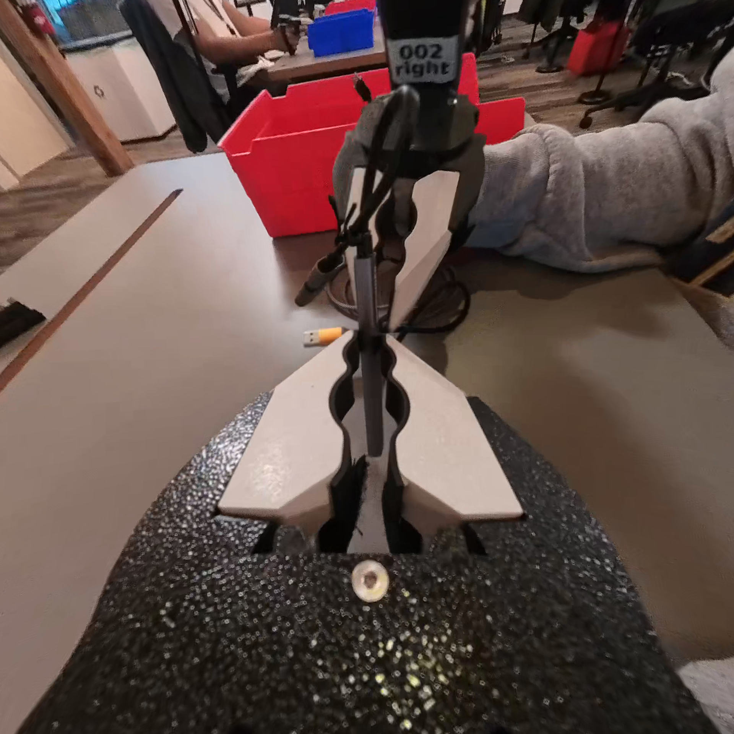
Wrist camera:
Judging by eye, the spot at pixel 57,539 is eight inches from the camera.
Between the spot at pixel 697,577 and the spot at pixel 511,265, the greater distance from the camera belongs to the spot at pixel 511,265.
The spot at pixel 730,698 lies at roughly five inches from the camera.
